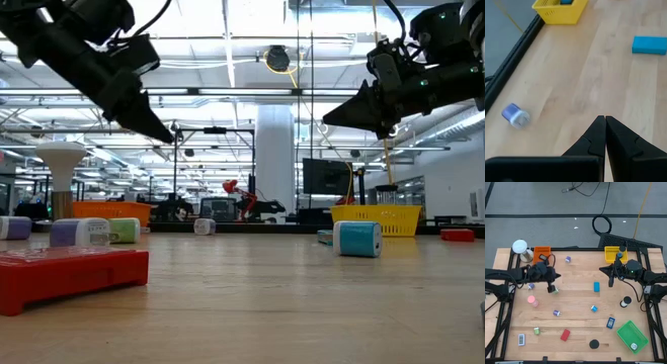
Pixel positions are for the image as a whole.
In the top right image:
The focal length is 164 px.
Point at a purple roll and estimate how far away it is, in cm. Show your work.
Pixel: (516, 115)
Opposite edges: (507, 106), (526, 125)
Size in the image = √((526 − 507)² + (125 − 106)²) = 27 px
True size ≈ 4.5 cm
Distance = focal length × true size / size in the image = 164 × 4.5 / 27 = 27.3 cm
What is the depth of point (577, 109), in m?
0.280
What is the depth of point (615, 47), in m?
0.345
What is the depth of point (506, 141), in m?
0.274
